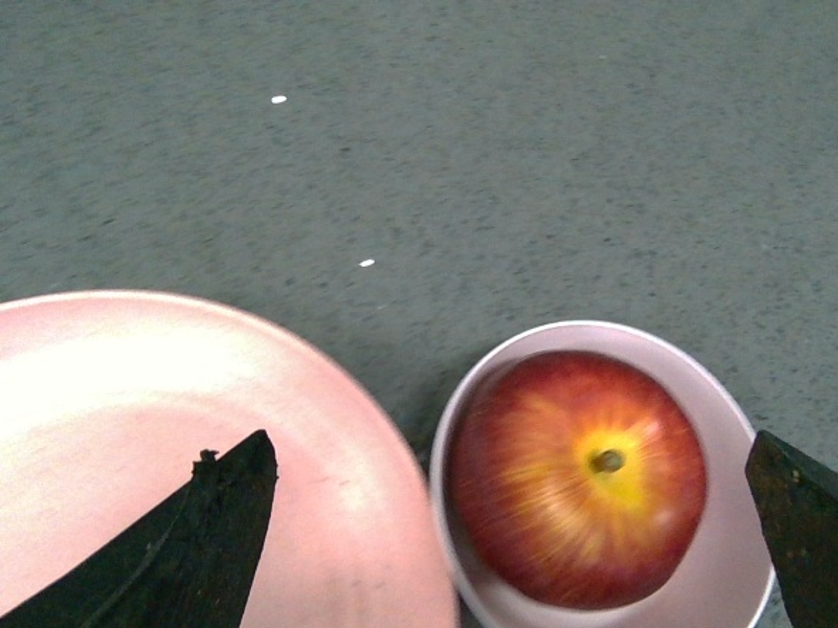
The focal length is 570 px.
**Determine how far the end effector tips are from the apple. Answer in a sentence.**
From the fingertips, the distance to the apple comes to 0.06 m.

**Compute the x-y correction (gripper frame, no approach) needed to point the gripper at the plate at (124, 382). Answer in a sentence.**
To line the gripper up with the plate at (124, 382) in its own frame, it should move 0.13 m left and 0.04 m down.

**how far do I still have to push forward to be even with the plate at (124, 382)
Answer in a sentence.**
The approach depth from the fingertips to the plate at (124, 382) is about 0.09 m.

